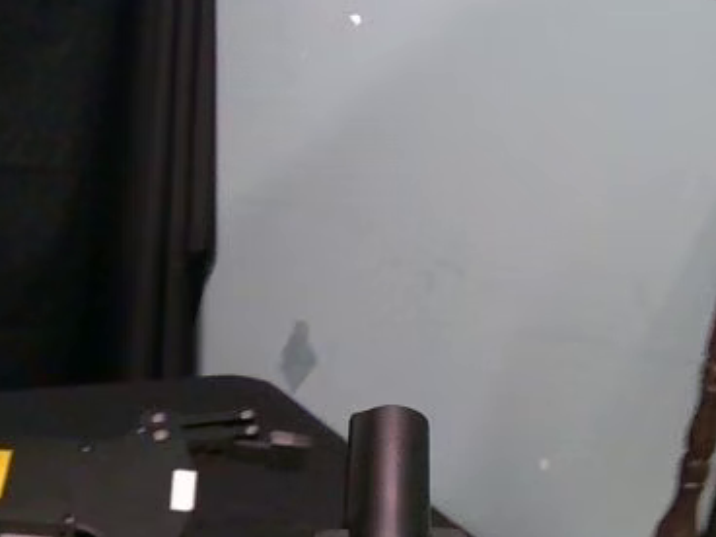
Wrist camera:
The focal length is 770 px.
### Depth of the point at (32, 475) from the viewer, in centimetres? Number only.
29.4

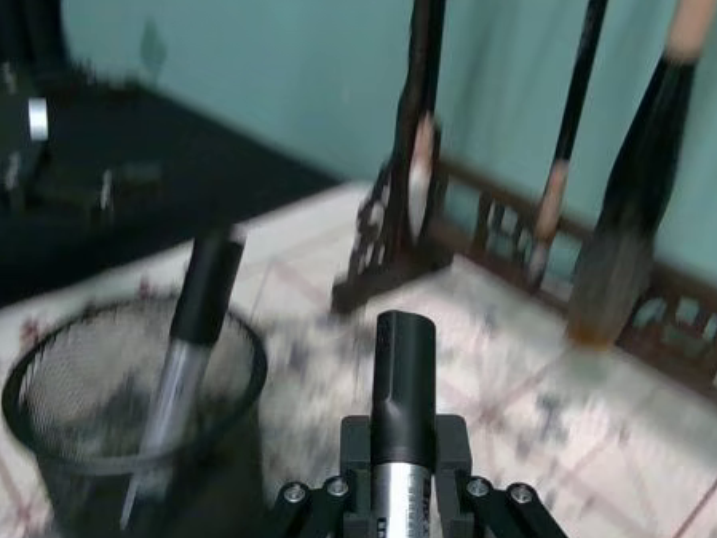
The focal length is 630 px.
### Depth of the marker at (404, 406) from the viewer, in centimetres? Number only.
16.0

